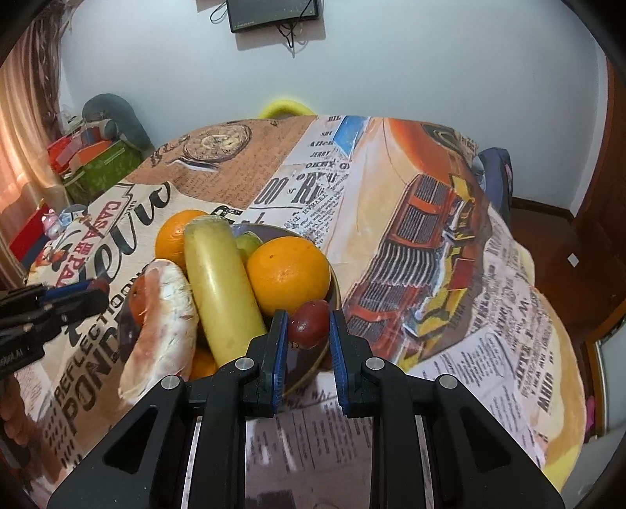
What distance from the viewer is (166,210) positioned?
0.305 m

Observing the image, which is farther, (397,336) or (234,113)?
(234,113)

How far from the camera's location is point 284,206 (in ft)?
0.913

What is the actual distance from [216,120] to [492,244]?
1.327 meters

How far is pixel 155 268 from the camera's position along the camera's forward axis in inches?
5.78

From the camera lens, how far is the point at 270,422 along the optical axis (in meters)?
0.127

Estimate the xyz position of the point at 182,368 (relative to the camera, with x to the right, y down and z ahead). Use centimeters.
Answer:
(-6.3, 5.6, 10.3)

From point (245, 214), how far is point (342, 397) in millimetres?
257

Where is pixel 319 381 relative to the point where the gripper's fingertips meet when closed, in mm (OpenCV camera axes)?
(8, 42, 13)

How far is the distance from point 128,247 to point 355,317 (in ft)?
0.957

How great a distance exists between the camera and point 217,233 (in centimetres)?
14.9

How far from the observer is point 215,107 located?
1.025 m

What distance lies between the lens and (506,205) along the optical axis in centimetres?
85.7

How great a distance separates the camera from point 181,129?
1.123m

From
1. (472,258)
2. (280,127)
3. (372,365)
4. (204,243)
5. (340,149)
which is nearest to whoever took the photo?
(372,365)

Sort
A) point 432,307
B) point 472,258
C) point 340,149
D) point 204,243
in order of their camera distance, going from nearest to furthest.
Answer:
point 204,243 → point 432,307 → point 472,258 → point 340,149

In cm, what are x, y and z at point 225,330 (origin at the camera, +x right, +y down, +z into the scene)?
(-4.4, 3.9, 12.4)

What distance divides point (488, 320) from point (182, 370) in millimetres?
212

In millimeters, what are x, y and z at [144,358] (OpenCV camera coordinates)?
(-88, 54, 103)

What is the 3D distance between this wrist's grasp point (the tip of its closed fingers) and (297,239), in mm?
69

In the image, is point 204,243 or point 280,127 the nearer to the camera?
point 204,243

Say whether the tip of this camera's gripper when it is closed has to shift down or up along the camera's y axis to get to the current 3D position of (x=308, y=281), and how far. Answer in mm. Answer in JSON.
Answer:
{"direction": "up", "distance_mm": 22}

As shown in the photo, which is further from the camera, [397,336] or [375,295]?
[375,295]

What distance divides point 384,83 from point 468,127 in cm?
48.6

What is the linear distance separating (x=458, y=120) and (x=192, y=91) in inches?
54.05

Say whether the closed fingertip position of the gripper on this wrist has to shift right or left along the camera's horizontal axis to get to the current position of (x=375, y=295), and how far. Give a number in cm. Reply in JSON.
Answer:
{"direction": "right", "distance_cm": 5.3}

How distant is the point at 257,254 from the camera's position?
170 mm
